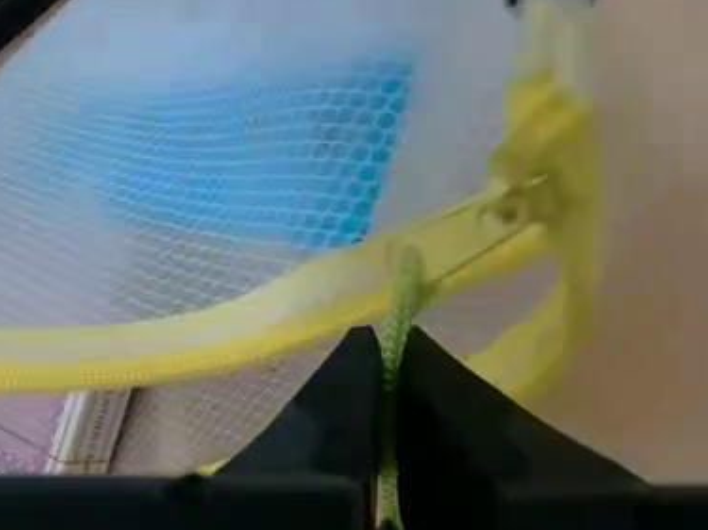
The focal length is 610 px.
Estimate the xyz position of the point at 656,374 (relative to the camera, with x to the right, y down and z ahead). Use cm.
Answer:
(6.3, 2.3, 13.1)

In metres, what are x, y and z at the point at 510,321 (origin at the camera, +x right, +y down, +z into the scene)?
(0.037, 0.013, 0.150)

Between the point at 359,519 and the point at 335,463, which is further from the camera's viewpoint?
the point at 335,463

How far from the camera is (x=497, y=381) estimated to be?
0.145 metres

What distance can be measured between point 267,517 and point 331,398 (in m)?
0.041

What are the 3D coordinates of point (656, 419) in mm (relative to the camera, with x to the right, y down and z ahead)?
(61, 31, 128)

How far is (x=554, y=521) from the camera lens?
46 millimetres

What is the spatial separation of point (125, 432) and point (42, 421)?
0.030 metres

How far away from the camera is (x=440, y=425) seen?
7.3 cm

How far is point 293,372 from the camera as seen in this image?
0.580 feet

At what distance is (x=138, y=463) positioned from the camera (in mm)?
194

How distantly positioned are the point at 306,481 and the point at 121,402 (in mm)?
190

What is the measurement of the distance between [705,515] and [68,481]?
3.6cm

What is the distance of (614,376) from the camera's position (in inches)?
5.31

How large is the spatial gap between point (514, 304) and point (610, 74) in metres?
0.067

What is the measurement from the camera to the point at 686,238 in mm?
138

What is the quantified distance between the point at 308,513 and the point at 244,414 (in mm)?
152

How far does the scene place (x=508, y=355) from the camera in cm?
14.7

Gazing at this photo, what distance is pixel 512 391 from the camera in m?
0.142

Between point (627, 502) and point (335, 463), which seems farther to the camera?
point (335, 463)
